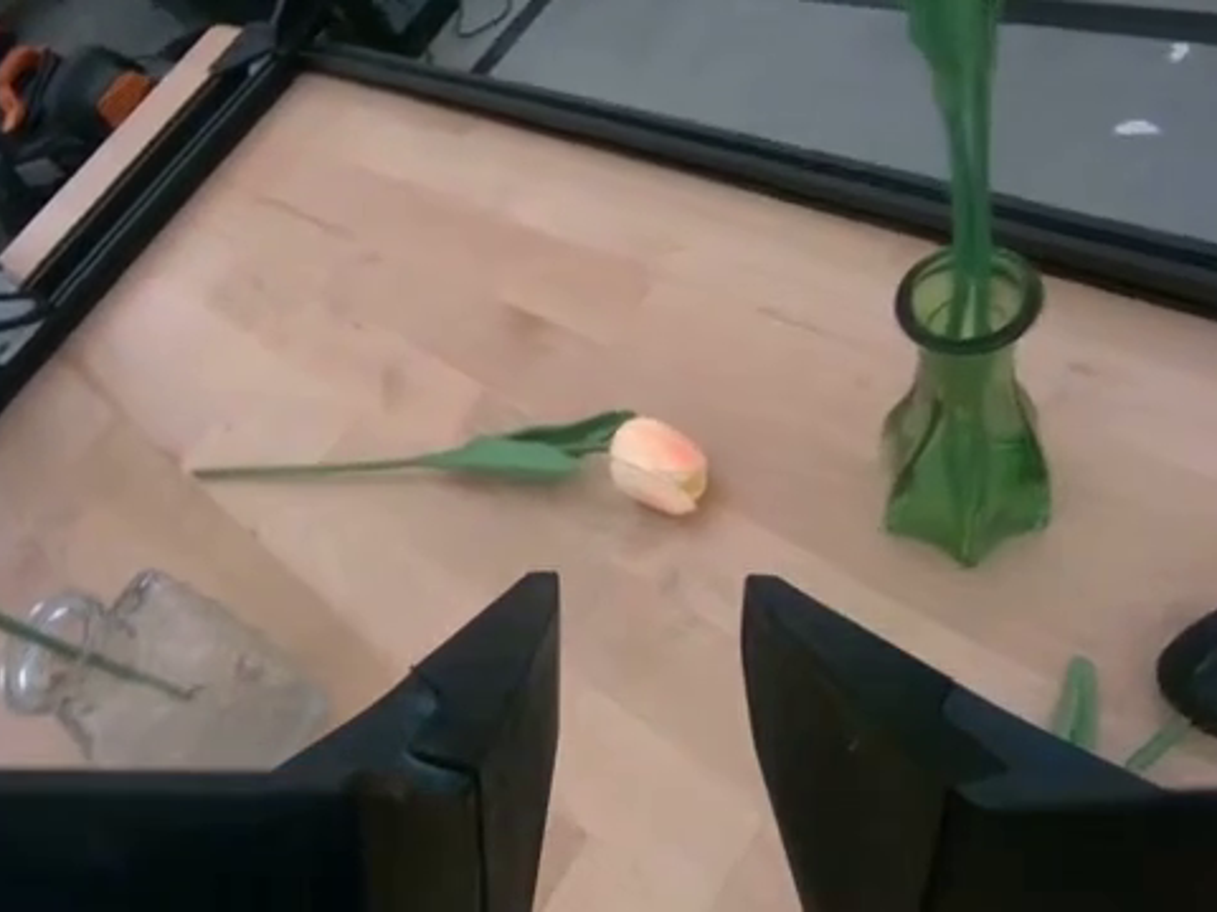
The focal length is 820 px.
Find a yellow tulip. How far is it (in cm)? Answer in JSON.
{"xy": [657, 459], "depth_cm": 34.6}
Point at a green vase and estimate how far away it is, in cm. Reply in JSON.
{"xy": [967, 459], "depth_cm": 27.1}
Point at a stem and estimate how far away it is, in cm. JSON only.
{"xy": [1175, 725], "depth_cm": 26.0}
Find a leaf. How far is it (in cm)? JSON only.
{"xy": [1078, 692], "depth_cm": 27.4}
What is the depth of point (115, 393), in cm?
56.7
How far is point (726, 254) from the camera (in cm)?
41.8
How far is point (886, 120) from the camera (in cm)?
152.0
